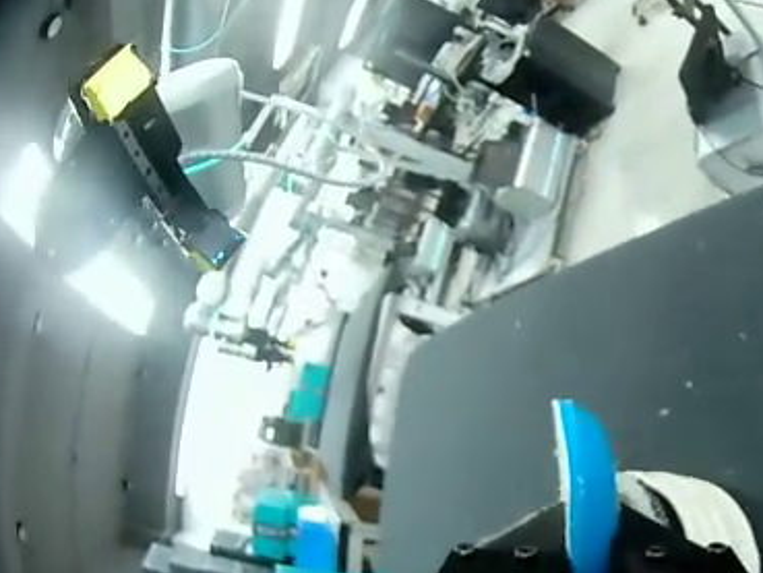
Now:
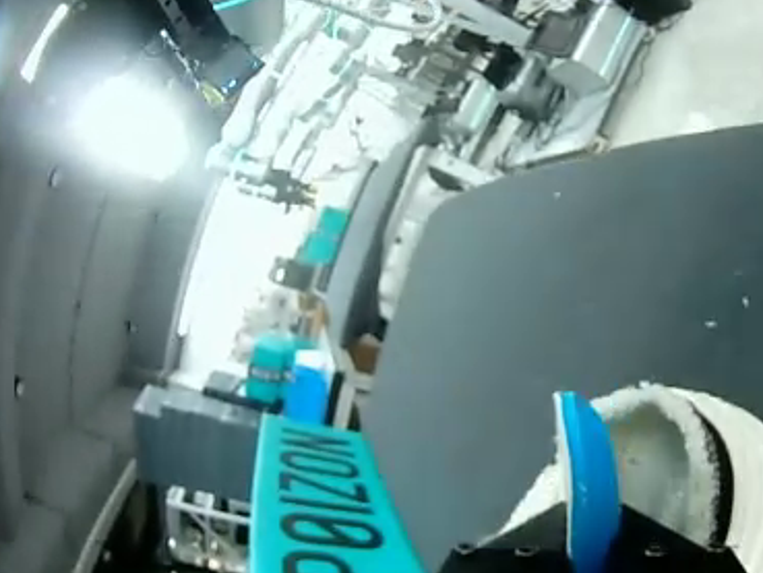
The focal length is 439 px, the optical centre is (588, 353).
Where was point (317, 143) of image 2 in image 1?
[287, 299]
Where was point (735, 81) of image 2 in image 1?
[667, 175]
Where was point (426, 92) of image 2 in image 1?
[384, 237]
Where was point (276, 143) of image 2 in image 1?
[248, 301]
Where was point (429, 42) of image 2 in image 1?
[378, 187]
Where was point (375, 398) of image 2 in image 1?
[384, 544]
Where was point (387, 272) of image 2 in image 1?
[375, 422]
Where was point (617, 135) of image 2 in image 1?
[570, 253]
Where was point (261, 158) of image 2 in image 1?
[237, 317]
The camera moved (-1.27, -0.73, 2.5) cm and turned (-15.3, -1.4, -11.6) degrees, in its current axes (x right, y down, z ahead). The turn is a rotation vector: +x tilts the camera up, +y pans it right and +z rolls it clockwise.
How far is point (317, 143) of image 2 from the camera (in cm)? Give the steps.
Match in image 1: (287, 299)
Lens distortion: too large to triangulate
Depth by eye: about 259.5 cm
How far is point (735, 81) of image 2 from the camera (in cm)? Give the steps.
Match in image 1: (667, 175)
Lens distortion: too large to triangulate
Depth by eye: about 119.2 cm
